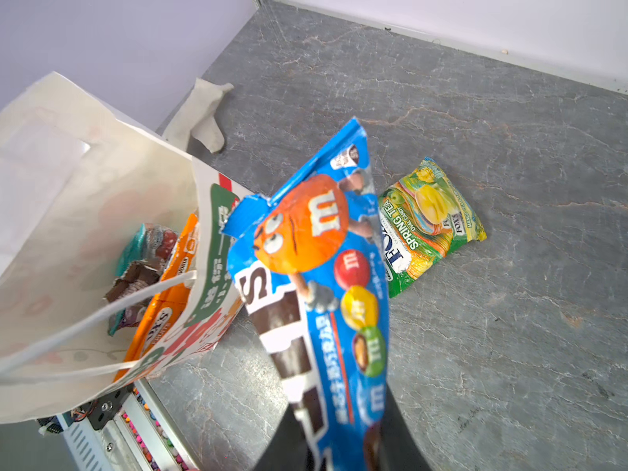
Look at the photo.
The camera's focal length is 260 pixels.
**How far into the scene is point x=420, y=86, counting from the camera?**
42.8 centimetres

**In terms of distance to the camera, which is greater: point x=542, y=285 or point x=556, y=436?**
point x=542, y=285

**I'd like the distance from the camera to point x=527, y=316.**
28.6 centimetres

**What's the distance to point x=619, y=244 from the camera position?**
27.3 centimetres

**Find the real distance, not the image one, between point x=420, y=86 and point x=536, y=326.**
37.5 centimetres

